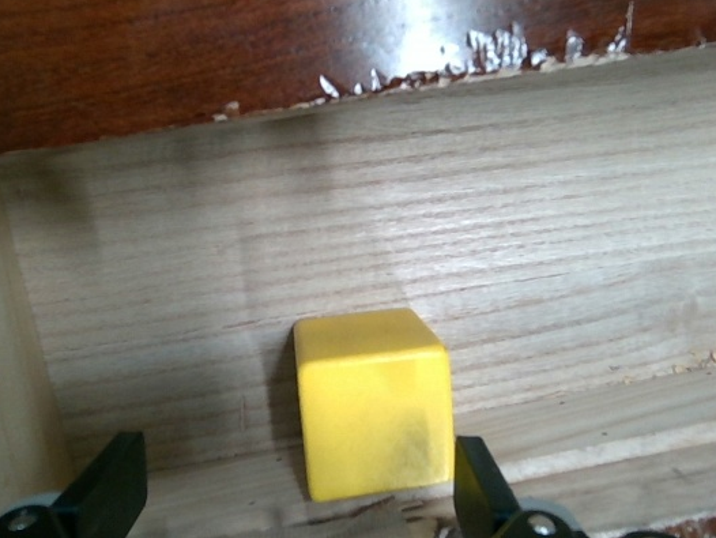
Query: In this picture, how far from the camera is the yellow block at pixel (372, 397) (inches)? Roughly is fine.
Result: I'd say 7 in.
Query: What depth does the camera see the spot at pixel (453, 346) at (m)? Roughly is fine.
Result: Around 0.22 m.
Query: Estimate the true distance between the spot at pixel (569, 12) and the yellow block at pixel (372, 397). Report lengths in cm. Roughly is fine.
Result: About 12 cm apart.
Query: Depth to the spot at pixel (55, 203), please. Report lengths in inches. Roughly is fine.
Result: The depth is 7 in.
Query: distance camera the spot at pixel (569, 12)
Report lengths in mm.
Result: That's 116 mm.
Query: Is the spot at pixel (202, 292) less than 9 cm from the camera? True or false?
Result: False.
